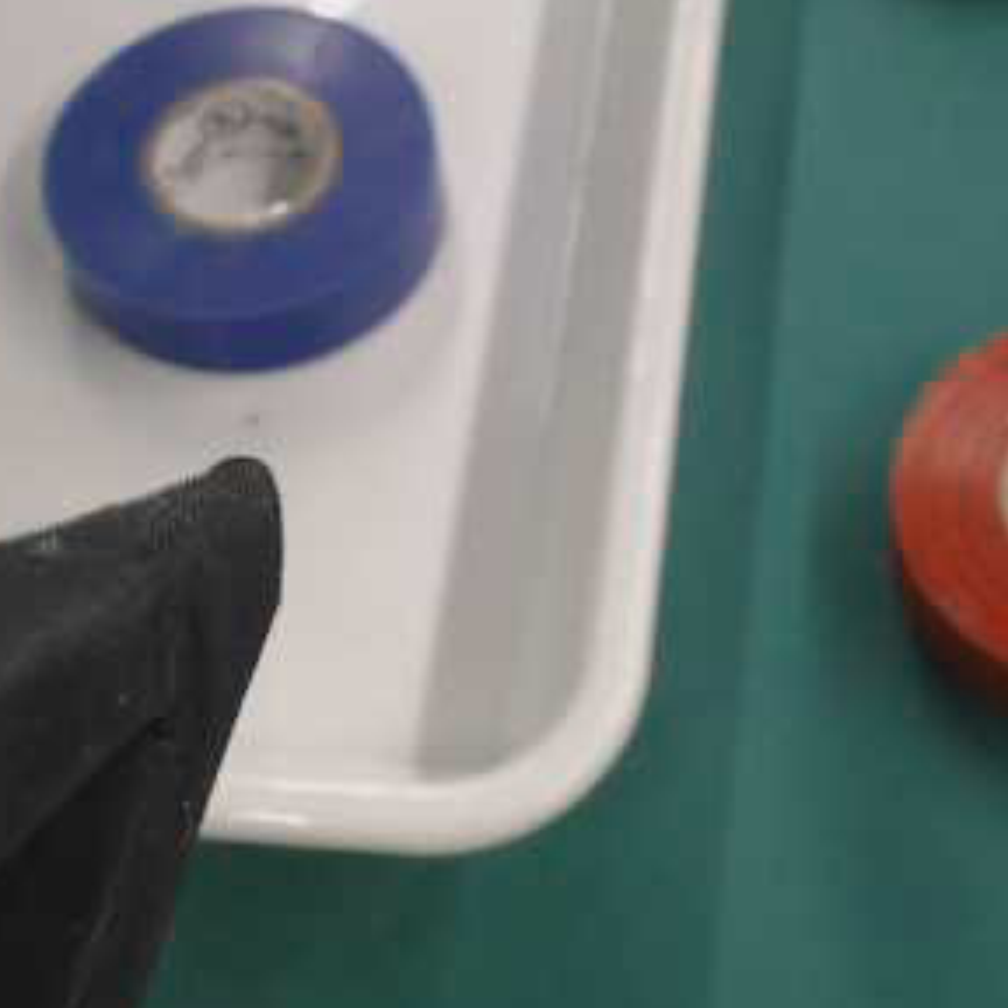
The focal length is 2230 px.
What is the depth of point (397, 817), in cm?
32.6
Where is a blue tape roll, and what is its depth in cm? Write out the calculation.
Position in the image: (239, 176)
Edge pixels: (47, 212), (436, 166)
Apparent size = sqrt((436 - 47)**2 + (212 - 166)**2) = 392 px
Real size ~ 7.3 cm
Distance from the camera = focal length * real size / apparent size = 2230 * 7.3 / 392 = 41.5 cm
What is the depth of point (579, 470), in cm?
39.1
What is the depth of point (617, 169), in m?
0.430
